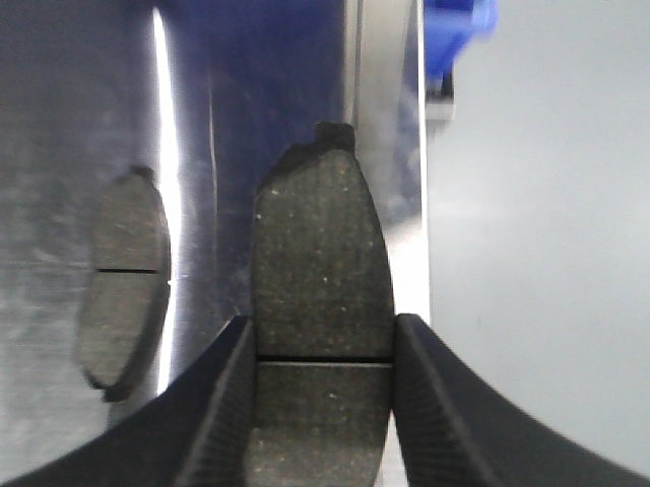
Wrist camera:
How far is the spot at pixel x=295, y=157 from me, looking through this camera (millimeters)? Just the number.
127

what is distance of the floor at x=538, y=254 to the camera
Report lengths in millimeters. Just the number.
1051

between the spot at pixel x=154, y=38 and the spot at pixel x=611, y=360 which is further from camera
spot at pixel x=611, y=360

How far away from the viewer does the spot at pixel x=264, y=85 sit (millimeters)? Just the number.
285

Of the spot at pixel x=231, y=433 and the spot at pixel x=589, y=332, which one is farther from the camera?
spot at pixel x=589, y=332

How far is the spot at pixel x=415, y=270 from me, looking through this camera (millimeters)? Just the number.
254

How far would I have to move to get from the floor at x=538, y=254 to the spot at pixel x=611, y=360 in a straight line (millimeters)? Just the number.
259

